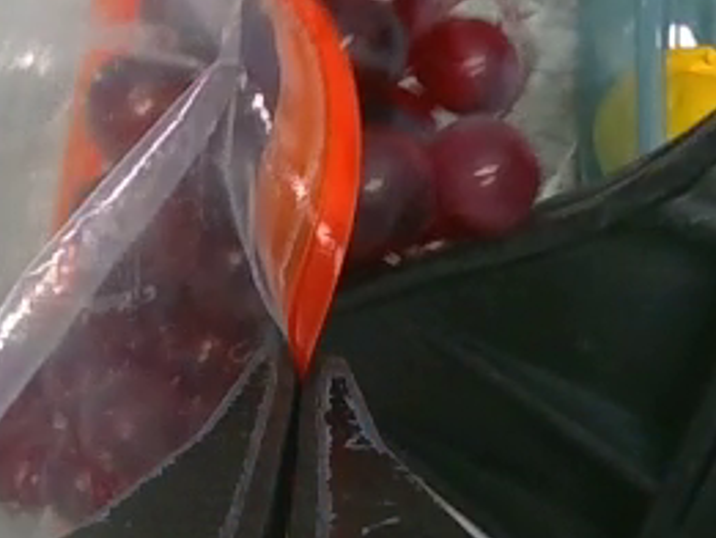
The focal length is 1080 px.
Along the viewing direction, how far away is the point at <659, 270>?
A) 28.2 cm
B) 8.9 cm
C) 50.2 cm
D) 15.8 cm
D
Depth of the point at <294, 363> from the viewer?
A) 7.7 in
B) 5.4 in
B
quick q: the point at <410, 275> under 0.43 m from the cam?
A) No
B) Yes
B
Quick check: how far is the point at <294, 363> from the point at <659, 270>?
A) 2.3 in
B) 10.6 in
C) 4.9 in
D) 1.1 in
A
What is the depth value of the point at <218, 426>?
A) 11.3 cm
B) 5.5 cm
A
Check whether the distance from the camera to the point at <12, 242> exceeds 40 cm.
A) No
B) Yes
A
